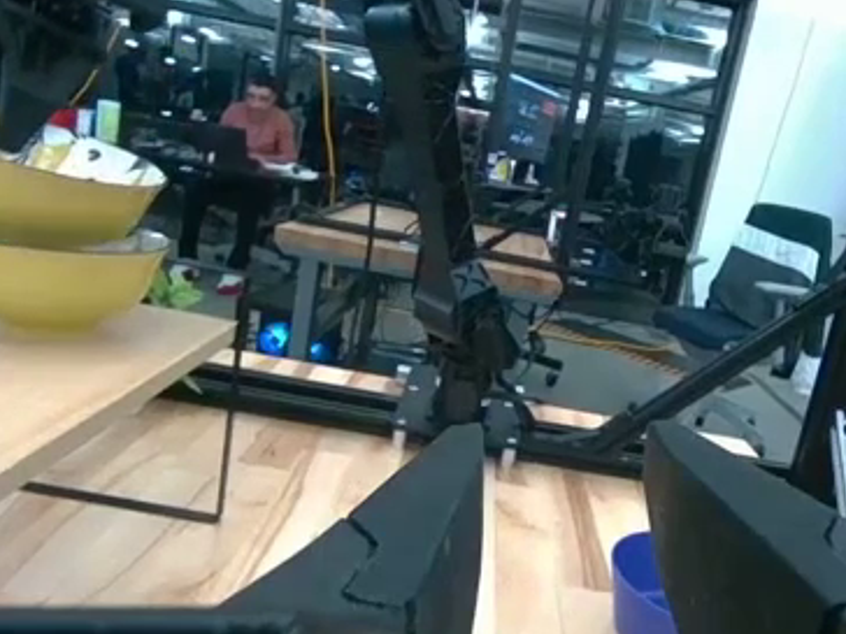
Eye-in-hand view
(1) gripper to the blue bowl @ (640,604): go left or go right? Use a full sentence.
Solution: Horizontally, the blue bowl @ (640,604) is offset from the gripper to the right.
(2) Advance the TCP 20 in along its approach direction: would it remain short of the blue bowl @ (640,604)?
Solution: no
